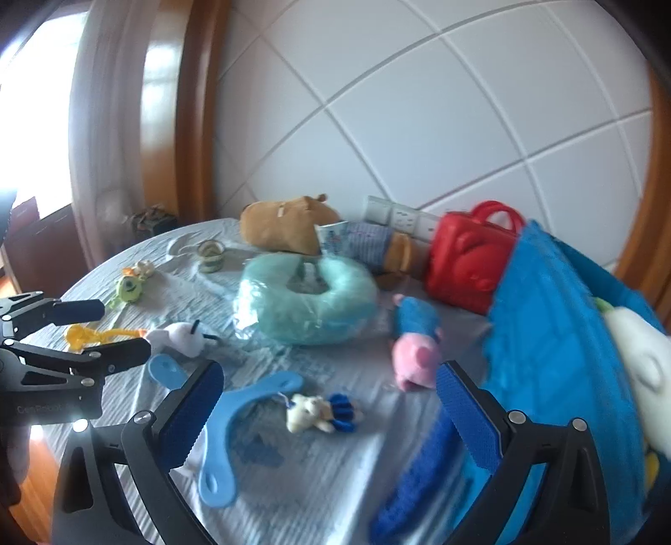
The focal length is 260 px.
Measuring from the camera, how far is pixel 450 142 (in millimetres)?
565

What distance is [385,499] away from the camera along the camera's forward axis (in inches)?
10.07

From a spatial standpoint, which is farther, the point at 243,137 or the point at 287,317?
the point at 243,137

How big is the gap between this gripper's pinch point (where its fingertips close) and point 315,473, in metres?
0.272

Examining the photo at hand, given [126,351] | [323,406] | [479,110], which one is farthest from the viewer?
[479,110]

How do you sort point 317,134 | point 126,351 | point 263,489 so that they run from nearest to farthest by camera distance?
point 126,351 < point 263,489 < point 317,134

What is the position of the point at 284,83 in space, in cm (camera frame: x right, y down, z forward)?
(-14.4, -65.6, 64.0)

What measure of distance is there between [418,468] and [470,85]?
841 mm

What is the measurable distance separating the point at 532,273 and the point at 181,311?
668 millimetres

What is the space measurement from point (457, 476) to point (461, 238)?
1.584ft

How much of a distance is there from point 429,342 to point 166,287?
59.4cm

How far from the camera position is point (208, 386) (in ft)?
0.308

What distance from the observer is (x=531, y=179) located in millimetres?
502

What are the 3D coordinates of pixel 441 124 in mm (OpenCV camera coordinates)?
(300, -435, 548)

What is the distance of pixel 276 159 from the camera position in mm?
798

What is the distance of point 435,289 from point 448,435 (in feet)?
1.271

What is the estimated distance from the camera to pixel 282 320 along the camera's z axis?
41.7cm

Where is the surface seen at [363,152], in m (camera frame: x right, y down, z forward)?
(0.100, -0.389, 0.680)

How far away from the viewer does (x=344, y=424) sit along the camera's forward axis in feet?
1.076

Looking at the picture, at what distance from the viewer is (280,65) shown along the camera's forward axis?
0.607m

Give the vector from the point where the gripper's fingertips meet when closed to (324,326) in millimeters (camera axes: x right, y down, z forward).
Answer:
(-10, 30, 294)

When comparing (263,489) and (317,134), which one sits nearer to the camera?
(263,489)

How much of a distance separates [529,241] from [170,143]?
3.762 ft

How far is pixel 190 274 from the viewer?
0.605 meters

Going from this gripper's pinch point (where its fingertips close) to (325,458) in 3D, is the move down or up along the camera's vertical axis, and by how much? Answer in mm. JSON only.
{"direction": "down", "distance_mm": 207}

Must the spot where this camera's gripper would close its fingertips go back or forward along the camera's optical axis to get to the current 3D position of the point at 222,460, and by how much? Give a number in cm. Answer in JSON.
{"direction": "forward", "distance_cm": 12.2}

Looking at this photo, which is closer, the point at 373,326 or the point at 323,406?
the point at 323,406
